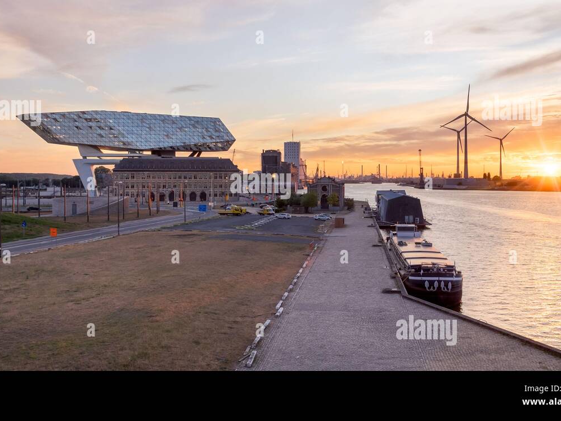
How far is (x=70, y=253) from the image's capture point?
44.3m

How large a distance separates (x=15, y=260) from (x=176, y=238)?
19987 millimetres

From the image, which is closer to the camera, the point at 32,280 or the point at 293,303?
the point at 293,303

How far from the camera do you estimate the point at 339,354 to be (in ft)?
59.0

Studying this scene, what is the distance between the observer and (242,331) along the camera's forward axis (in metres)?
21.2

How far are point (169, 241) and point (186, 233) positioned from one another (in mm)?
8351

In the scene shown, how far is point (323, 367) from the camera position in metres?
16.4

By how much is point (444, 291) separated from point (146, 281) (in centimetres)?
1976

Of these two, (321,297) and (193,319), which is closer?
(193,319)

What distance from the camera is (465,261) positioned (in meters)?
53.8

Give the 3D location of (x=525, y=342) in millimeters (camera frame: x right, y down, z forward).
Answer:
(9752, 5255, 19949)

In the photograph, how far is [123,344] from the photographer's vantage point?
18.7m

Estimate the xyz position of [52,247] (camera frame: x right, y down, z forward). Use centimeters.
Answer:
(-2300, 377, 4847)

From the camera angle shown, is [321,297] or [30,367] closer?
[30,367]

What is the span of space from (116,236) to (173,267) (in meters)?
25.6

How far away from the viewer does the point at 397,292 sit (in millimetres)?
29782

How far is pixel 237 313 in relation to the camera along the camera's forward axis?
24758 mm

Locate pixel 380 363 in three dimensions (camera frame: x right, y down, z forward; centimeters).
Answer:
(343, 527, 1701)

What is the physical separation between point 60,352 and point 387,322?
14.0 metres

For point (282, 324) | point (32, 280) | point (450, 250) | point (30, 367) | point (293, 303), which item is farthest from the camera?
point (450, 250)

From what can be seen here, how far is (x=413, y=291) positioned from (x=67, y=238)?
142 feet

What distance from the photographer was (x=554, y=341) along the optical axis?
1049 inches
